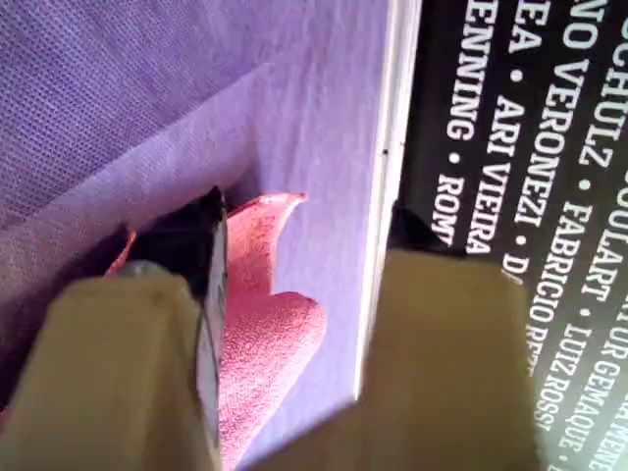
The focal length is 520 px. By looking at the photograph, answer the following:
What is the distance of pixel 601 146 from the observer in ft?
1.57

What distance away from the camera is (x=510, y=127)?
0.50m

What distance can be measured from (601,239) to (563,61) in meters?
0.19

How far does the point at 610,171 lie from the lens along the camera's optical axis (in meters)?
0.49

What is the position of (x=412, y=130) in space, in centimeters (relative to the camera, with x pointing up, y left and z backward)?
(11.8, -12.7, -54.3)

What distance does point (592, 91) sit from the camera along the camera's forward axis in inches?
18.01

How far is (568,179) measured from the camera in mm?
509

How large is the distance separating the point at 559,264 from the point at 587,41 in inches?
9.32

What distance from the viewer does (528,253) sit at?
0.57m

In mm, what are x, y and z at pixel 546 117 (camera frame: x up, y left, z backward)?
(119, -240, -484)

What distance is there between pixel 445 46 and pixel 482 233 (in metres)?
0.21

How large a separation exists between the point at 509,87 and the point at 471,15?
77 mm

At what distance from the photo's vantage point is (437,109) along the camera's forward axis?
1.707ft

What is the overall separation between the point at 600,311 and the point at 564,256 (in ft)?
0.27

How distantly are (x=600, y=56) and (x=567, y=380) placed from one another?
1.318 feet

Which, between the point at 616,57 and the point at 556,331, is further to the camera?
the point at 556,331

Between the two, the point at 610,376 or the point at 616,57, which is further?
the point at 610,376

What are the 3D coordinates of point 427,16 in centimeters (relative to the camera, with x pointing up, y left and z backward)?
(20.7, -12.3, -46.7)

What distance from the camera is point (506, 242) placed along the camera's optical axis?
577mm

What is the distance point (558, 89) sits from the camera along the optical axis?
46.7 cm
